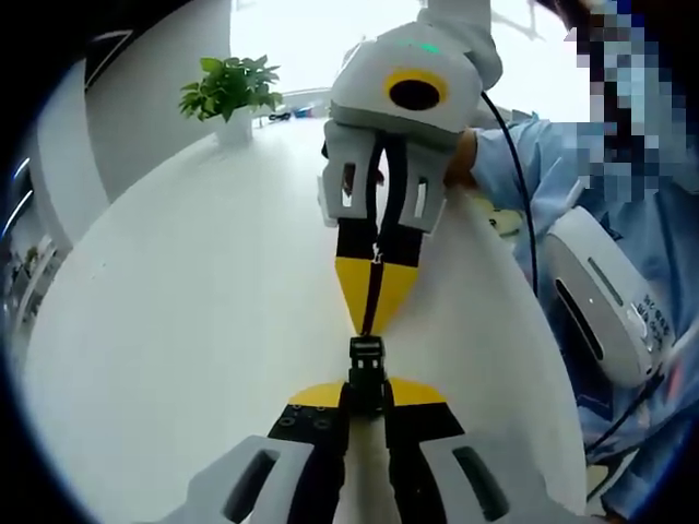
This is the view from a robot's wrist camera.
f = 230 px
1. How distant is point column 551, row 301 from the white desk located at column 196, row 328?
33.8 cm
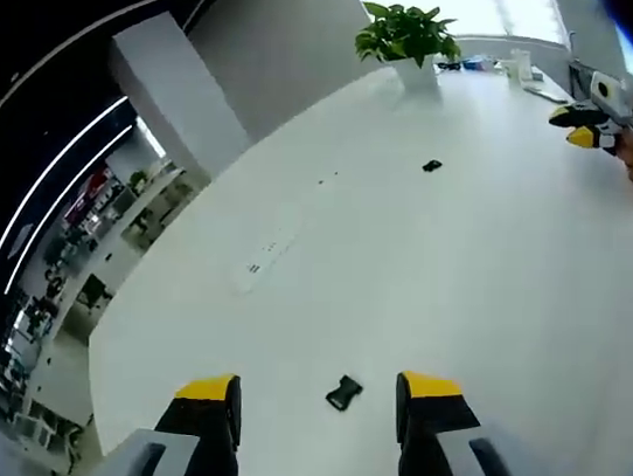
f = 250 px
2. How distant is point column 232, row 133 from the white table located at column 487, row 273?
270.2 cm
